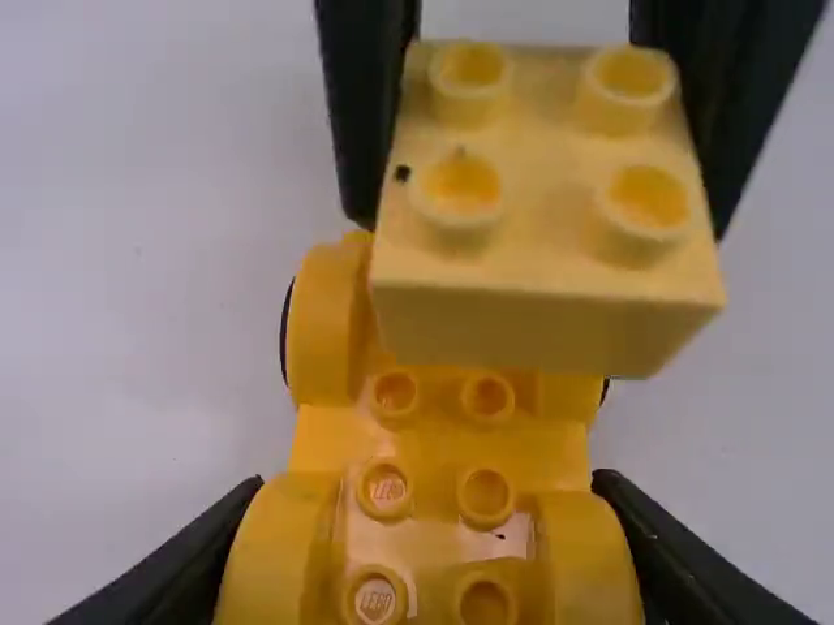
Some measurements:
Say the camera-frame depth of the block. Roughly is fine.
~2 inches
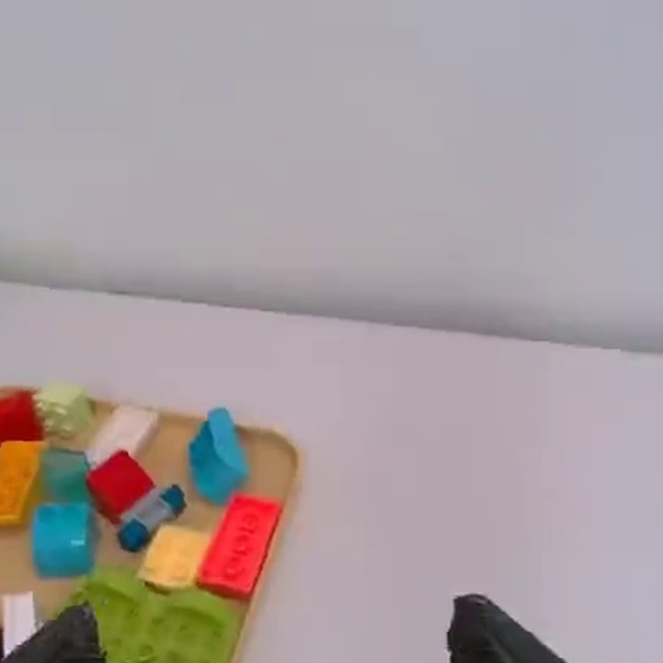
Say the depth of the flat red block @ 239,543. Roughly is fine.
~15 inches
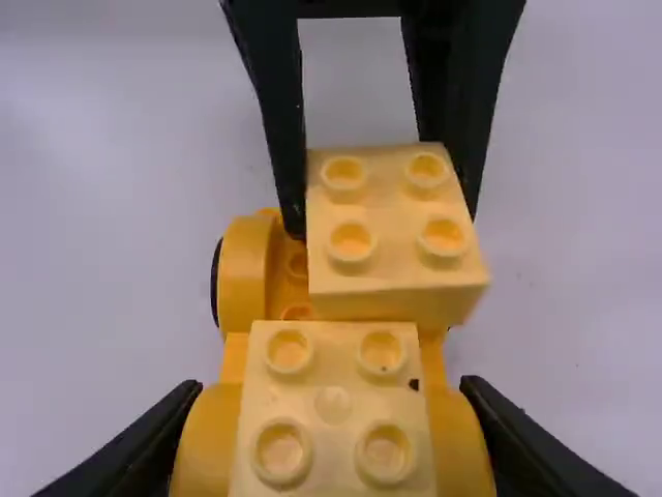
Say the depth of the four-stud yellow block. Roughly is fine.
~3 inches
